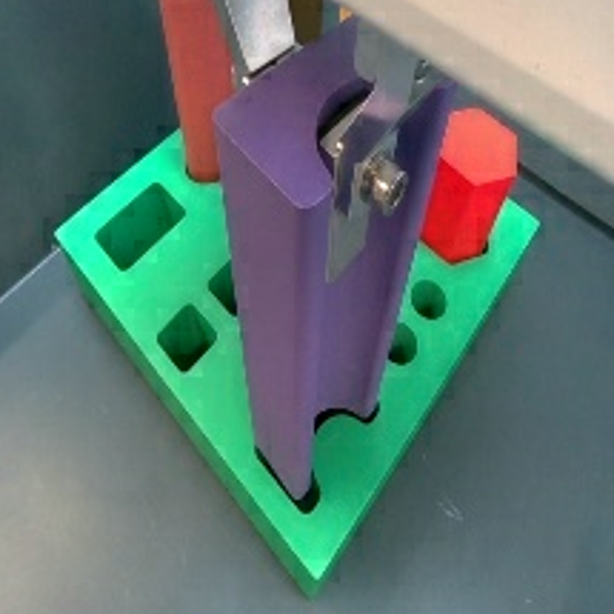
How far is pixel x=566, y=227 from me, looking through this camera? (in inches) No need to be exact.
It's 15 in away.
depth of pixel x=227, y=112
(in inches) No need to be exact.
It's roughly 5 in from the lens.
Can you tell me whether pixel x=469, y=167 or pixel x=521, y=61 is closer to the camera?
Pixel x=521, y=61, it seems.
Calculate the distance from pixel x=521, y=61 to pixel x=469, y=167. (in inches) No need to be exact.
8 in or so.
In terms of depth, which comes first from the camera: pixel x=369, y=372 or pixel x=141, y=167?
The nearer one is pixel x=369, y=372.
